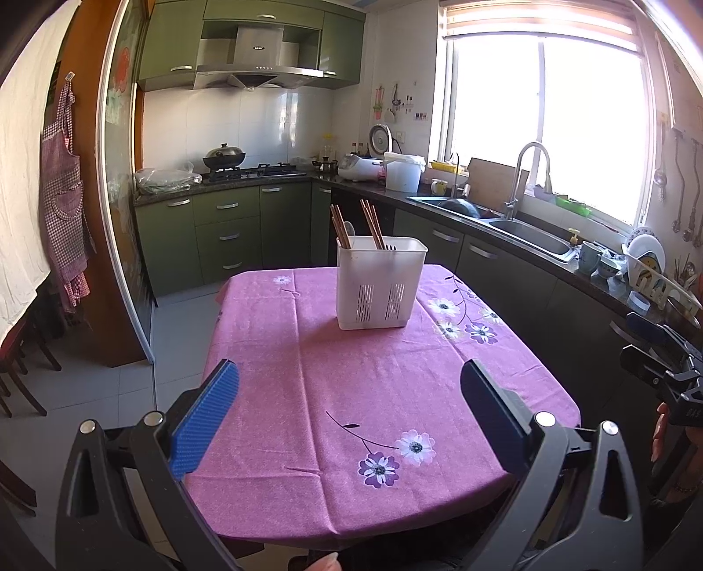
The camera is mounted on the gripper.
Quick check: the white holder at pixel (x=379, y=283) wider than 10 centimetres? yep
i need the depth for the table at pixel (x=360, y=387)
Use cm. 37.4 centimetres
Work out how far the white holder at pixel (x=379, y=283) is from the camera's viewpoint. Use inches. 17.4 inches
